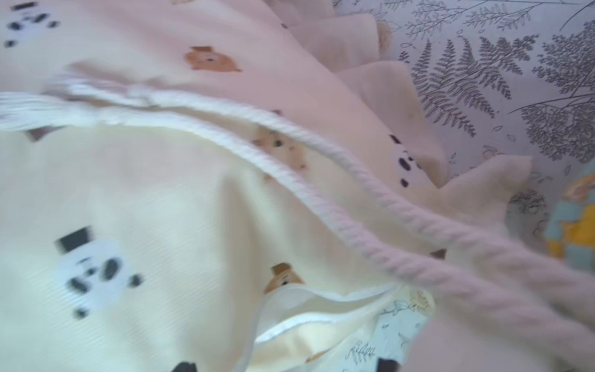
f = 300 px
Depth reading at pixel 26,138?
0.131 m
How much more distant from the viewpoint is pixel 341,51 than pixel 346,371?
0.067 m
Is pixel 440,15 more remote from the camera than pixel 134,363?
yep
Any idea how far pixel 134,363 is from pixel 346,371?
0.186 m
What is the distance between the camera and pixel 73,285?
0.116 m
